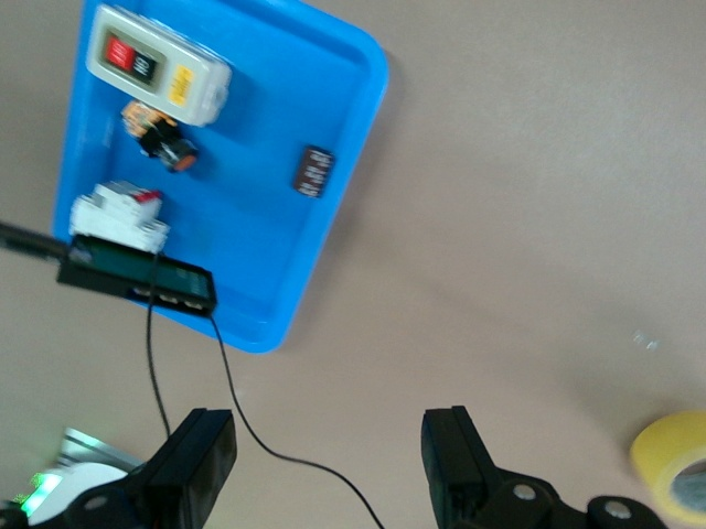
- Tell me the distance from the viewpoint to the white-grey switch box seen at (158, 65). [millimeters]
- 344 millimeters
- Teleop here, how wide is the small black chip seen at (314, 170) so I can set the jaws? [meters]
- 0.028 meters
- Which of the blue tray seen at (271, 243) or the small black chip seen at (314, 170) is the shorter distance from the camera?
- the small black chip
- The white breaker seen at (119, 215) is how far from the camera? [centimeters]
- 41.6 centimeters
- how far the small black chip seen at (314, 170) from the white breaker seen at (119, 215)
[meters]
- 0.201 meters
